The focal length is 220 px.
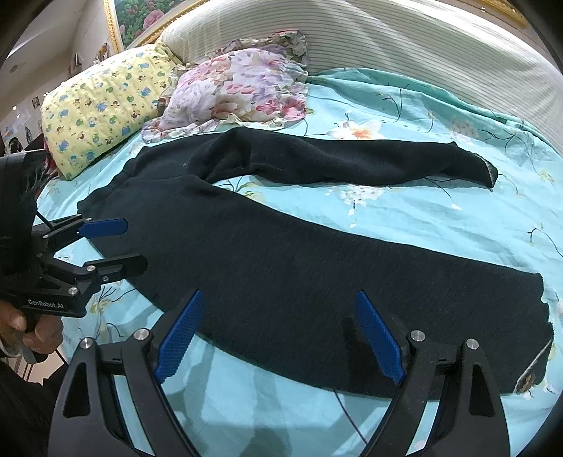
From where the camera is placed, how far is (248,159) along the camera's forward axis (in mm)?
282

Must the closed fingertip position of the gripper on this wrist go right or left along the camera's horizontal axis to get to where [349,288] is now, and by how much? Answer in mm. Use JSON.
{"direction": "right", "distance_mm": 50}

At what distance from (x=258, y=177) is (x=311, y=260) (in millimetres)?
153

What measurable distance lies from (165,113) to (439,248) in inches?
26.13

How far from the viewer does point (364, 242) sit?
0.559ft

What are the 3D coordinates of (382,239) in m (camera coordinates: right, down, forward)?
(0.090, 0.007, 0.176)

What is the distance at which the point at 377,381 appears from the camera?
0.100 metres

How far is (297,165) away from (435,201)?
168 mm

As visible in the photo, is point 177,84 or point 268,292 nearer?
point 268,292

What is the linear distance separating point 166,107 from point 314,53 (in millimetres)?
460

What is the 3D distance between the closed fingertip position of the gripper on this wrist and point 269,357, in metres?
0.050

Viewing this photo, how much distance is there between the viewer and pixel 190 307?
0.315ft

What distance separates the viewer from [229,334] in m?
0.147

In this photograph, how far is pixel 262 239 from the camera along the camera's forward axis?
7.86 inches

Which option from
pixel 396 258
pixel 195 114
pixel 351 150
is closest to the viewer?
pixel 396 258

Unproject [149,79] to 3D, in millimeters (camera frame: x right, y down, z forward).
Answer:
(-420, -490, 467)

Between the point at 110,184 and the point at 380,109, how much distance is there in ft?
1.859

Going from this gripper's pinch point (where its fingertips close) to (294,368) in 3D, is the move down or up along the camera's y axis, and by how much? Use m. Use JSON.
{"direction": "down", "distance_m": 0.053}

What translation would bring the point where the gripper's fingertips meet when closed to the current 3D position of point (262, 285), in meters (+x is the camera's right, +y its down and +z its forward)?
(-0.015, 0.006, 0.040)

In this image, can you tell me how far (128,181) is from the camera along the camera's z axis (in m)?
0.340

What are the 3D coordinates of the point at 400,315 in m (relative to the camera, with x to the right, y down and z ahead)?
(0.082, 0.057, 0.123)

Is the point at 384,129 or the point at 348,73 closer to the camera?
the point at 384,129

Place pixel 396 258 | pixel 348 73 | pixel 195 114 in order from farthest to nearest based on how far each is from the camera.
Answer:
1. pixel 195 114
2. pixel 348 73
3. pixel 396 258

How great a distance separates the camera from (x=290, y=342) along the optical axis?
0.133 meters

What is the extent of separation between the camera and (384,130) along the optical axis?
31.0 cm

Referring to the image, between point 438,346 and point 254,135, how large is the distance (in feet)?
0.939

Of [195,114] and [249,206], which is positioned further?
[195,114]
